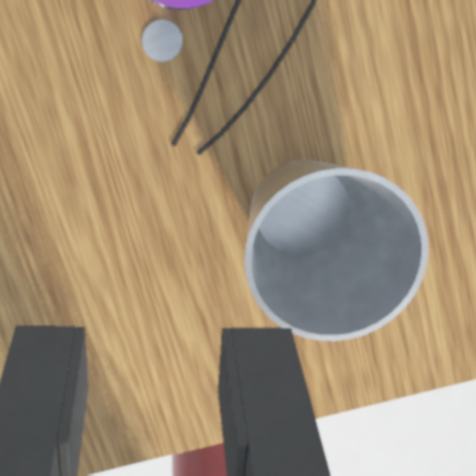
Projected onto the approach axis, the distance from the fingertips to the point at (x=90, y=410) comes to 22.3cm.
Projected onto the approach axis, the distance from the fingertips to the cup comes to 23.6cm.
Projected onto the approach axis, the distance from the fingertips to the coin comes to 27.2cm.
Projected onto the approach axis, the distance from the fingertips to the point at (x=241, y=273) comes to 24.3cm.
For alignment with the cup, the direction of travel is right.
